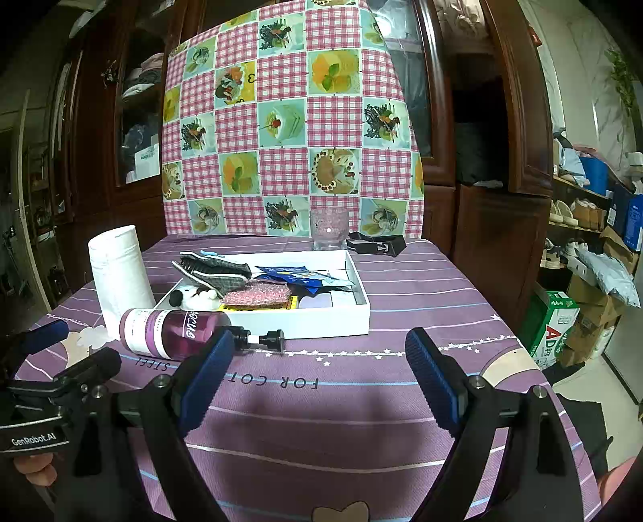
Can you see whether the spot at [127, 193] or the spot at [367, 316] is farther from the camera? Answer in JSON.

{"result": "spot at [127, 193]"}

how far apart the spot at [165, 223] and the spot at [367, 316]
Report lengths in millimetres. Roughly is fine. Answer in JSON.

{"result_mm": 743}

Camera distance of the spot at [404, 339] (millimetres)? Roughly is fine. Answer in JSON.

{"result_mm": 263}

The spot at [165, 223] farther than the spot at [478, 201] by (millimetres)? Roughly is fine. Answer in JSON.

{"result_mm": 149}

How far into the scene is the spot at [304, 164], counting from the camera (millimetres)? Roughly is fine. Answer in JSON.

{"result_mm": 558}

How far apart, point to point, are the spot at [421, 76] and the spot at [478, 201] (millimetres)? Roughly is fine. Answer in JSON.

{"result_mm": 375}

